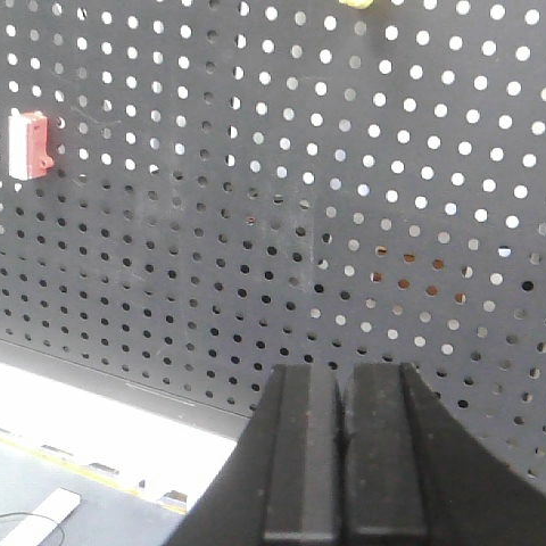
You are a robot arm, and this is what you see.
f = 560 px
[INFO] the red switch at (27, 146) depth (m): 0.343
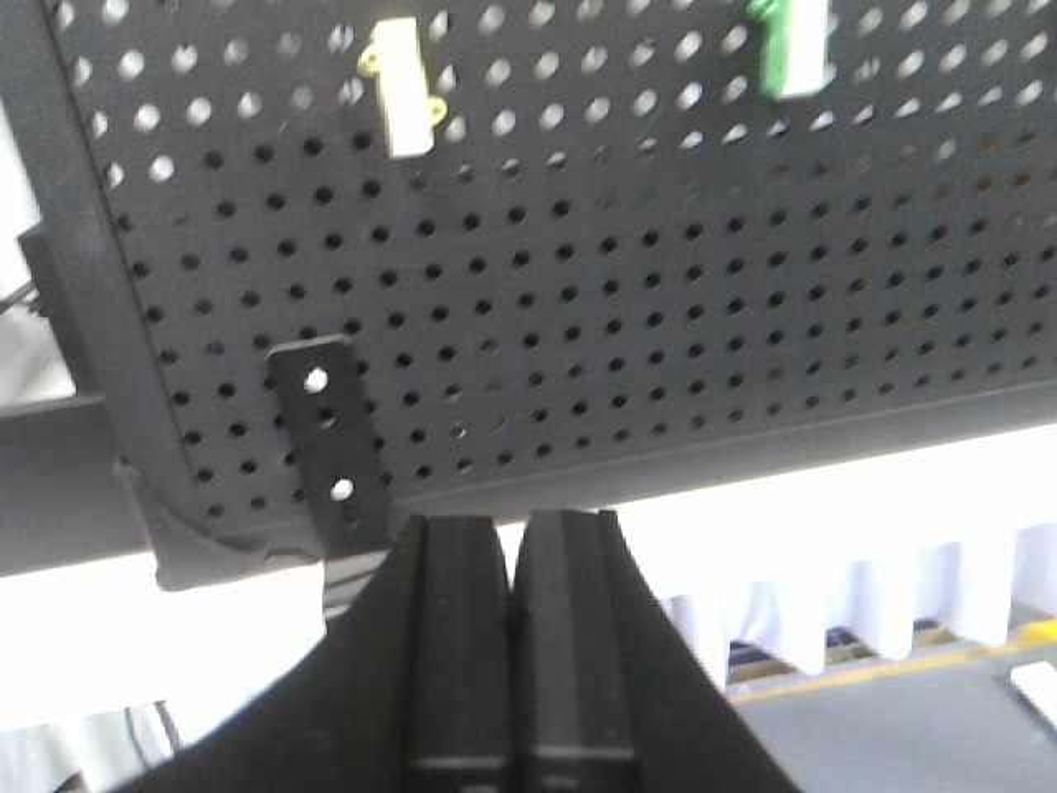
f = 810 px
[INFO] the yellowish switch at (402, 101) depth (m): 0.254
